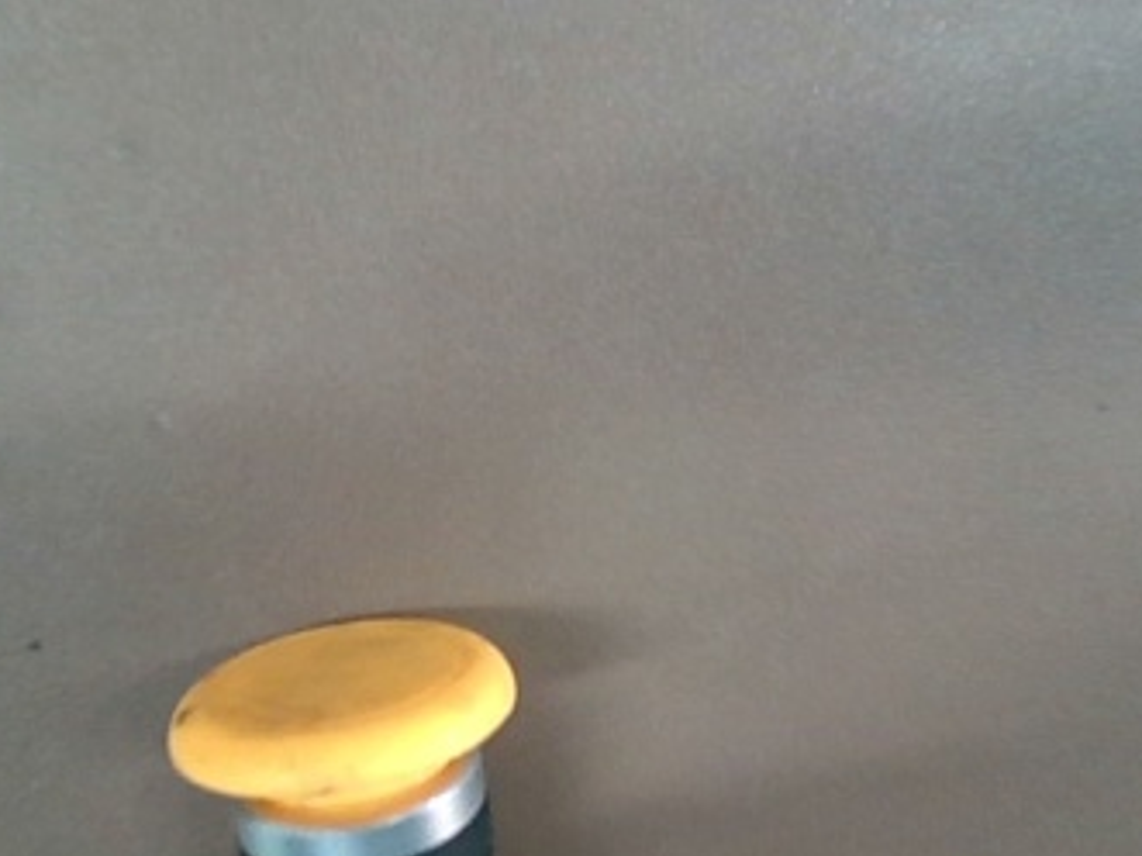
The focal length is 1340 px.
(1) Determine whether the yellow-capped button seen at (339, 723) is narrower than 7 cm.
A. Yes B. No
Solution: A. Yes
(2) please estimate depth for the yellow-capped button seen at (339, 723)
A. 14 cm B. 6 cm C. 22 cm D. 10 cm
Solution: A. 14 cm
